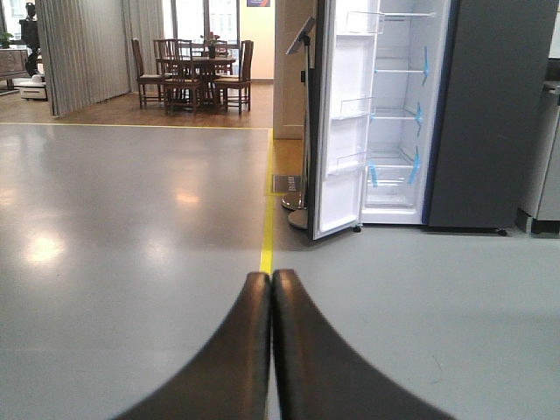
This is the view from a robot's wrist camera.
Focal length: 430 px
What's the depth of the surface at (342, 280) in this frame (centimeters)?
Its depth is about 190 centimeters.

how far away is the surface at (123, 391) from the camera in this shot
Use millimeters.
1289 millimeters from the camera.

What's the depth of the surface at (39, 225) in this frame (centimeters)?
Looks like 245 centimeters.

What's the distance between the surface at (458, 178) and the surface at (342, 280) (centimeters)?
~90 centimeters

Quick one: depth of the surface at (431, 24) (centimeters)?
I'd say 225 centimeters.

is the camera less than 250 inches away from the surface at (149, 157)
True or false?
True.

